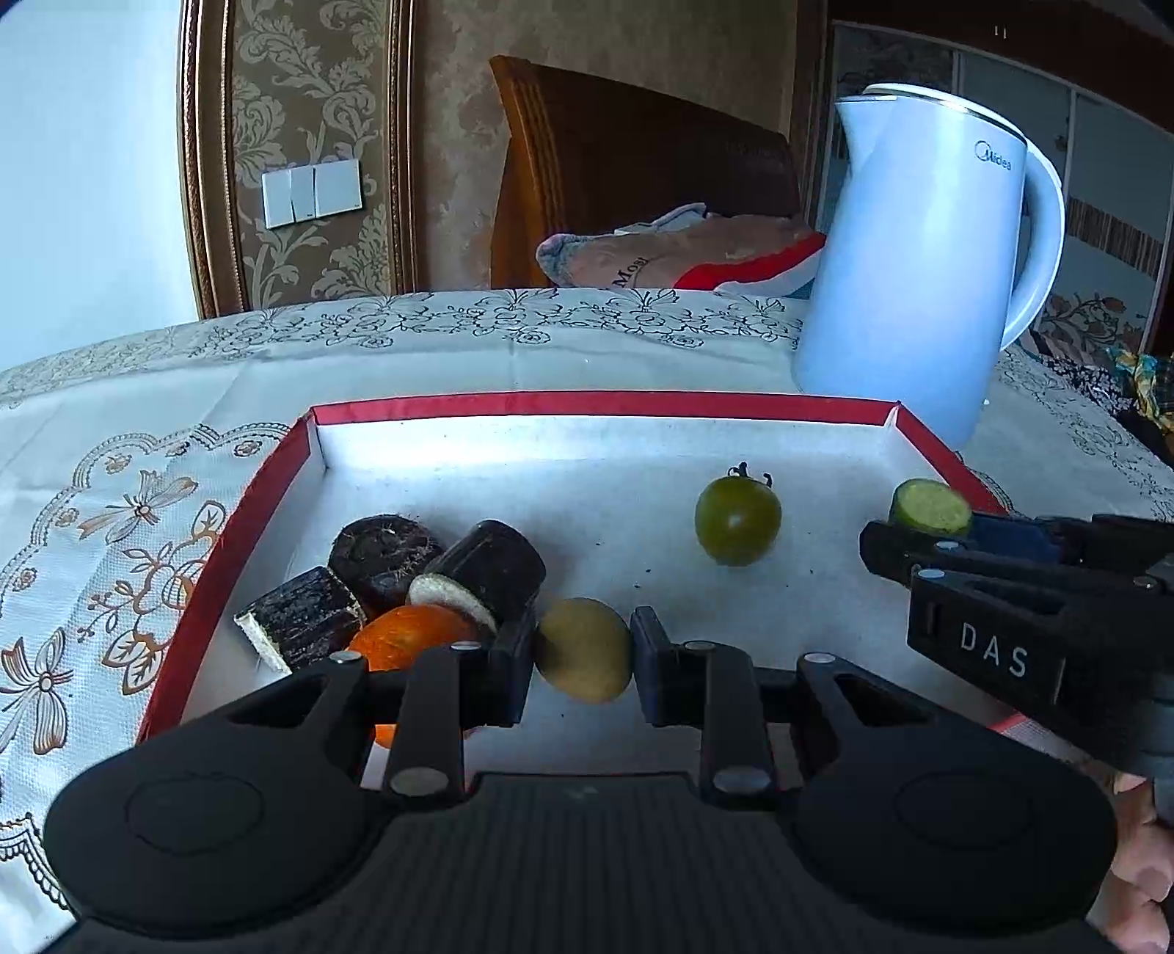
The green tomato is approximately 36mm in width.
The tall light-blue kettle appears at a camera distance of 270mm.
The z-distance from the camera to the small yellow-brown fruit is 136mm.
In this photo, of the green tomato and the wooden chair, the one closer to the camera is the green tomato.
